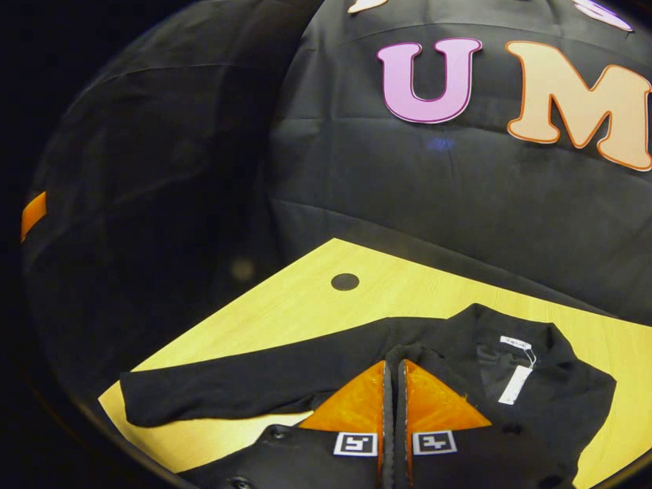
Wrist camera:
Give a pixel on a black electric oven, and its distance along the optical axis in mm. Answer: no black electric oven in this image
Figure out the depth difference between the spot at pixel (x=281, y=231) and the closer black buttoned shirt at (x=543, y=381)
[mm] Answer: approximately 948 mm
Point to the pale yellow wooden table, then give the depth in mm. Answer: (x=270, y=310), 431 mm
